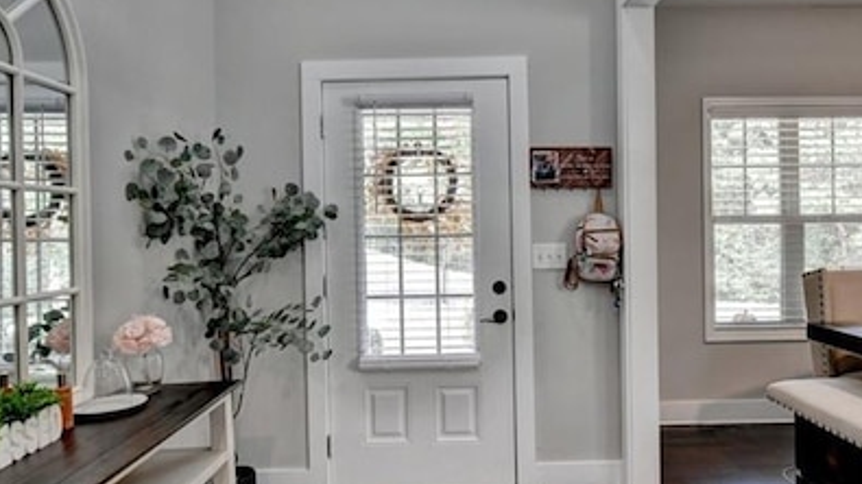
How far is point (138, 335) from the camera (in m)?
2.04
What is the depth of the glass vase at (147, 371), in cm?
218.9
